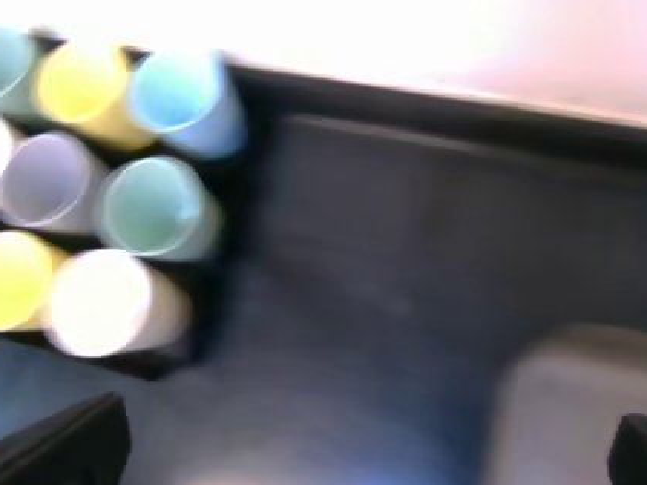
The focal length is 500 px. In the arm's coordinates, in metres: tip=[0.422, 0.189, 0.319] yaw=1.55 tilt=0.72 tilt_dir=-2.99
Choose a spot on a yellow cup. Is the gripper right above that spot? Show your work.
Yellow cup: pixel (11, 263)
Going straight down, the gripper lands at: (428, 381)
Offset right in the picture ≈ -0.284 m
Offset up in the picture ≈ 0.076 m
Picture right, in the arm's axes = (cos(yaw), sin(yaw)) = (cos(1.55), sin(1.55)) = (0.021, 1.000)
Picture up, in the arm's axes = (-sin(yaw), cos(yaw)) = (-1.000, 0.021)
Move = offset right × picture right + offset up × picture up = -0.284 × (0.021, 1.000) + 0.076 × (-1.000, 0.021) = (-0.082, -0.282) m
Goal = tip + move = (0.422, 0.189) + (-0.082, -0.282) = (0.340, -0.093) m
Length of the move = √((-0.082)² + (-0.282)²) = 0.294 m
Lined up (within 0.02 m)? 0.294 ≥ 0.02, so no
